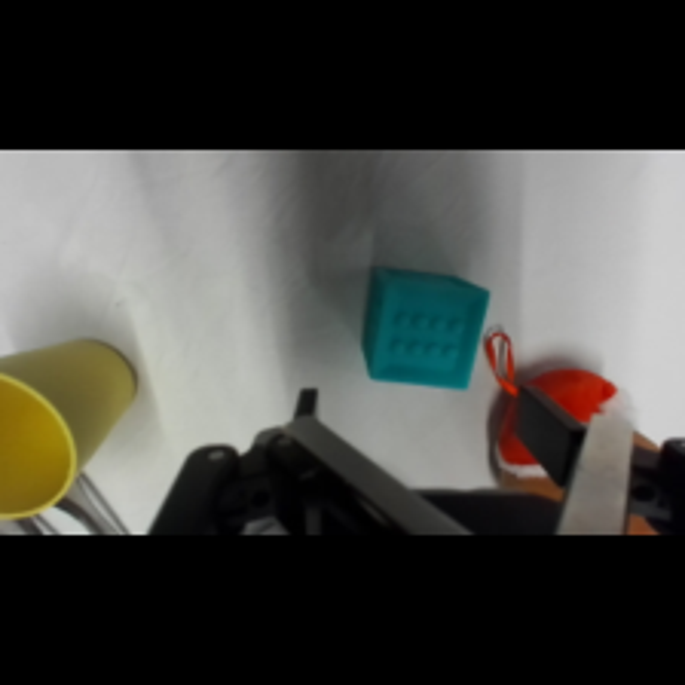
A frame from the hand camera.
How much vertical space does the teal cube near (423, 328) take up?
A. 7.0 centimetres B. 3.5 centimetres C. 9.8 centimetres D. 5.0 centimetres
D
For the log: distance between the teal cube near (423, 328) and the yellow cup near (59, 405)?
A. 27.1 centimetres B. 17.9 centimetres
B
